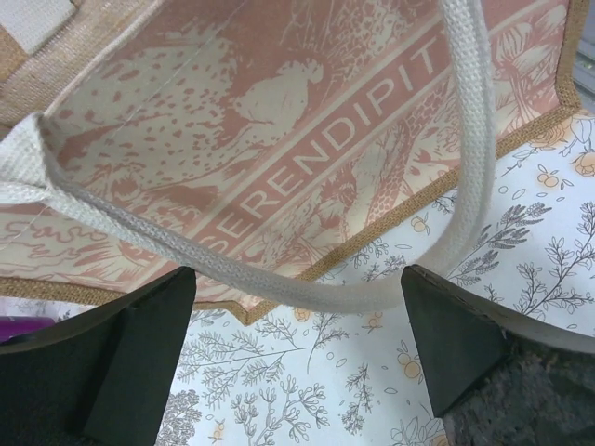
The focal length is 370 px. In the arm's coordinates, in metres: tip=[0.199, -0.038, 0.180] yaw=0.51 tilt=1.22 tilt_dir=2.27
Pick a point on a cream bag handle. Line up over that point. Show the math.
Cream bag handle: pixel (32, 177)
Going straight down, the gripper lands at: (401, 306)
Error right in the image ≈ -0.056 m
Error up in the image ≈ 0.023 m
Image right, in the arm's axes = (cos(yaw), sin(yaw)) = (cos(0.51), sin(0.51)) = (0.873, 0.488)
Image up, in the arm's axes = (-sin(yaw), cos(yaw)) = (-0.488, 0.873)
Move = error right * image right + error up * image up = -0.056 * (0.873, 0.488) + 0.023 * (-0.488, 0.873) = (-0.060, -0.007) m
Target = tip + move = (0.199, -0.038) + (-0.060, -0.007) = (0.139, -0.045) m
Distance to move = sqrt((-0.060)^2 + (-0.007)^2) = 0.060 m
Lined up before moving (within 0.02 m)? 0.060 >= 0.02, so no
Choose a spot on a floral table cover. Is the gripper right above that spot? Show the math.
Floral table cover: pixel (302, 376)
Going straight down, the gripper lands at: (401, 306)
Error right in the image ≈ -0.092 m
Error up in the image ≈ -0.058 m
Image right, in the arm's axes = (cos(yaw), sin(yaw)) = (cos(0.51), sin(0.51)) = (0.873, 0.488)
Image up, in the arm's axes = (-sin(yaw), cos(yaw)) = (-0.488, 0.873)
Move = error right * image right + error up * image up = -0.092 * (0.873, 0.488) + (-0.058) * (-0.488, 0.873) = (-0.052, -0.096) m
Target = tip + move = (0.199, -0.038) + (-0.052, -0.096) = (0.147, -0.134) m
Distance to move = sqrt((-0.052)^2 + (-0.096)^2) = 0.109 m
Lined up (within 0.02 m)? 0.109 >= 0.02, so no
